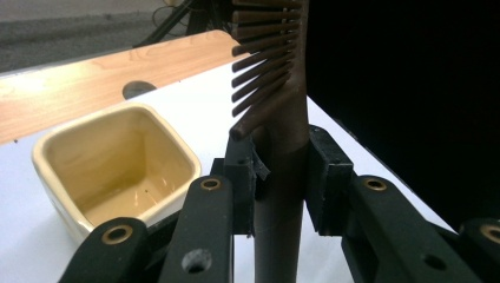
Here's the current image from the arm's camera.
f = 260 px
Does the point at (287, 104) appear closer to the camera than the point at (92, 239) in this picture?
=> nope
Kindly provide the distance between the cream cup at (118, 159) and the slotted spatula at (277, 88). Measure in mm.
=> Best guess: 194 millimetres.
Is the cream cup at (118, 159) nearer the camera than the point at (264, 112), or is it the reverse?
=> It looks like the point at (264, 112) is nearer.
